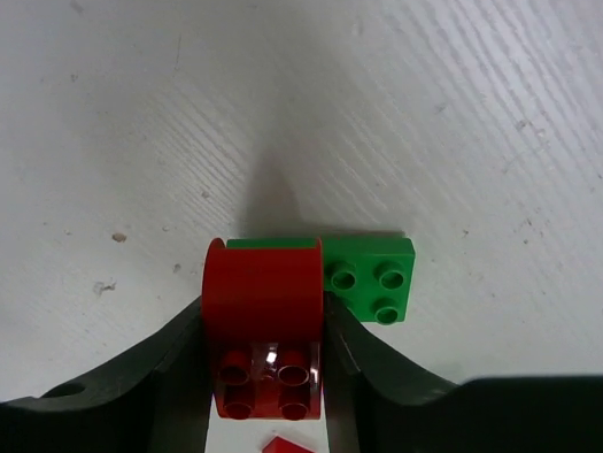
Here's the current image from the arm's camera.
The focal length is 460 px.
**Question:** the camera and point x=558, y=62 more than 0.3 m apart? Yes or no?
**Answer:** No

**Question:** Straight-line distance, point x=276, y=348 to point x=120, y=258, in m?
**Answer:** 0.087 m

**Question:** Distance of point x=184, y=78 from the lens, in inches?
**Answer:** 5.5 in

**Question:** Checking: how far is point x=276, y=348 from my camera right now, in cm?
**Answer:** 12.2 cm

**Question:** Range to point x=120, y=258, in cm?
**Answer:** 17.6 cm

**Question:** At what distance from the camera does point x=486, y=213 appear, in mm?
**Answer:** 156 mm

